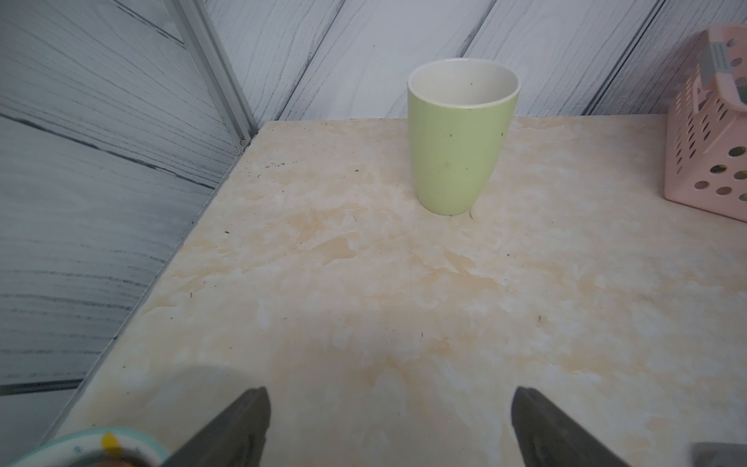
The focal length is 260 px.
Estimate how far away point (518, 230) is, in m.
0.231
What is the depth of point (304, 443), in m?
0.147
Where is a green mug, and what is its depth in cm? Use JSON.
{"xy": [463, 93], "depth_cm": 21.5}
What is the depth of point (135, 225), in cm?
26.1
